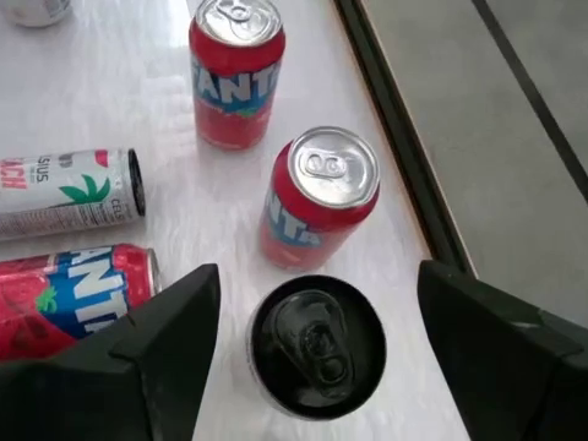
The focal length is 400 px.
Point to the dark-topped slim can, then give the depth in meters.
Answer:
(317,341), 0.162 meters

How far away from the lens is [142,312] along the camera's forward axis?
2.94 inches

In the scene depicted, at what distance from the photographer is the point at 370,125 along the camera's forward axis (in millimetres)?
395

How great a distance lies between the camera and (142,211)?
0.305 m

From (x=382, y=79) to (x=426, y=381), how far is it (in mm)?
287

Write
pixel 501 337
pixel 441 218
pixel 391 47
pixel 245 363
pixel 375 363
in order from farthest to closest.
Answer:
1. pixel 391 47
2. pixel 441 218
3. pixel 245 363
4. pixel 375 363
5. pixel 501 337

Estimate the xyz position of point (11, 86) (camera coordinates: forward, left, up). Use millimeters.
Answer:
(343, 251, 119)

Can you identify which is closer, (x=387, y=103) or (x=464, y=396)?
(x=464, y=396)

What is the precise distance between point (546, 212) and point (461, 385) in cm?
164.9

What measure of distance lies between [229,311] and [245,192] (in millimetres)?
102

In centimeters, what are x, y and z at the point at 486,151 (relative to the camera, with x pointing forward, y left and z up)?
(153.7, -73.1, 26.3)

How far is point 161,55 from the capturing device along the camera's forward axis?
385 mm

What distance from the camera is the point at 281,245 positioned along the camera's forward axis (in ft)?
0.922

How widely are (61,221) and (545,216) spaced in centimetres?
161.2

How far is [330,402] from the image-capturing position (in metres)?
0.153

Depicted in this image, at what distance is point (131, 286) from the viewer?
23.7 centimetres

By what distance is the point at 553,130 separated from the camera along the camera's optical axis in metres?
1.648

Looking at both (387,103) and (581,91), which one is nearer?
(387,103)
